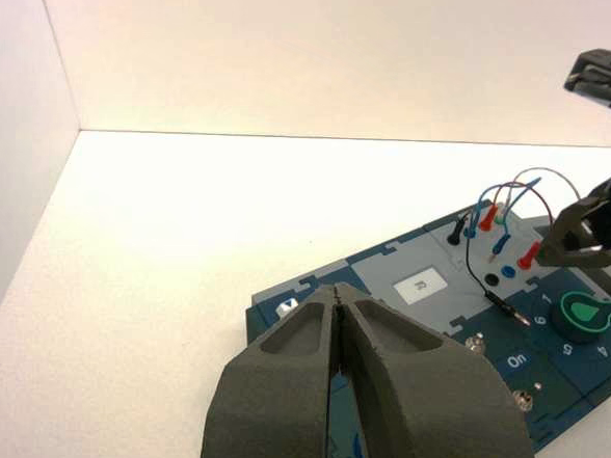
Where along the depth axis is the point at (x=500, y=270), counting from the camera? (Unit: centimetres)
44.3

What's the distance from my viewpoint to the point at (x=163, y=270)? (Unit: centimetres)
48.0

distance camera the point at (x=442, y=105)
(Unit: centimetres)
64.8

Determine whether the point at (x=416, y=96) is located at a distance greater than 100 centimetres from the camera.
no

Estimate depth: the point at (x=89, y=293). (Unit: centimetres)
45.4

How far back from the lens is the point at (x=166, y=374)? (Unit: centimetres)
39.9

Judging from the image, how far is the point at (x=416, y=96) from the point at (x=500, y=270)? (Unit: centimetres)
30.4

